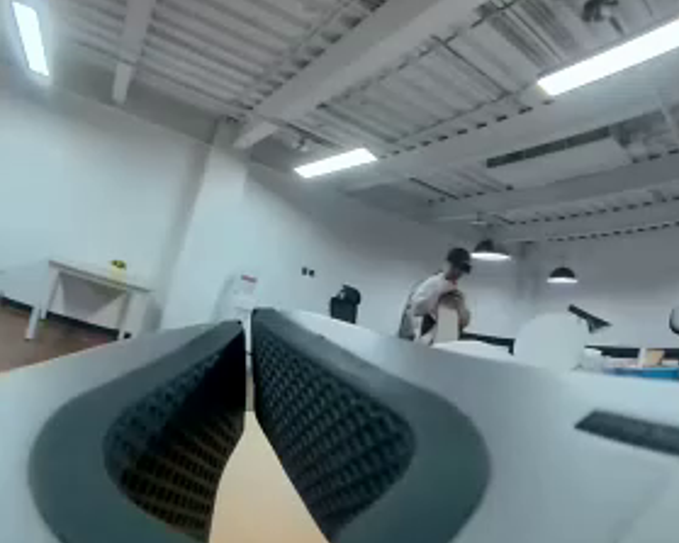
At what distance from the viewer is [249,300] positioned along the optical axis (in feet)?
14.549

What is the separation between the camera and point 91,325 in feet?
11.981

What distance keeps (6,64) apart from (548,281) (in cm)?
766.1

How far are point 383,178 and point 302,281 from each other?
1.700m

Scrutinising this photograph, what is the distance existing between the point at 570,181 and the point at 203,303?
184.47 inches

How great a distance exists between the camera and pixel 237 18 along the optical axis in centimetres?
227.9

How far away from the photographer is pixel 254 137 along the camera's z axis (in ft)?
12.393

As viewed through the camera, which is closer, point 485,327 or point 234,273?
point 234,273

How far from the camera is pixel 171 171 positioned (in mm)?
3901

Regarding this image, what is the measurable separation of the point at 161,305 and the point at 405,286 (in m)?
3.562

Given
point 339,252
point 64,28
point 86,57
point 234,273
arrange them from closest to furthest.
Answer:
point 64,28 < point 86,57 < point 234,273 < point 339,252

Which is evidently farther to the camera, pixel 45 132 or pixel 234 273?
pixel 234 273

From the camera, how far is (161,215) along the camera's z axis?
12.886 feet

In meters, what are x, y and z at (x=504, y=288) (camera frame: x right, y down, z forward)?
(2.549, 0.348, 5.898)

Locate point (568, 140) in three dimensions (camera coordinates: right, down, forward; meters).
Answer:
(2.212, -1.075, 3.209)

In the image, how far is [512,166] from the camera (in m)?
3.805

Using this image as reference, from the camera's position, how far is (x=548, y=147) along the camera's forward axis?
337.4 cm

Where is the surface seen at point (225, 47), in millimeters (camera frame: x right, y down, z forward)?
(-950, -1907, 2660)

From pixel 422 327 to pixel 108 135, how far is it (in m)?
3.689

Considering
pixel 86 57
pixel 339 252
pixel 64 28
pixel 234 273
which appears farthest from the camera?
pixel 339 252

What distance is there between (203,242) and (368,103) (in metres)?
2.413

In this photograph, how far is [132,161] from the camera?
11.822 feet

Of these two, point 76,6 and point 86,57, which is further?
point 86,57
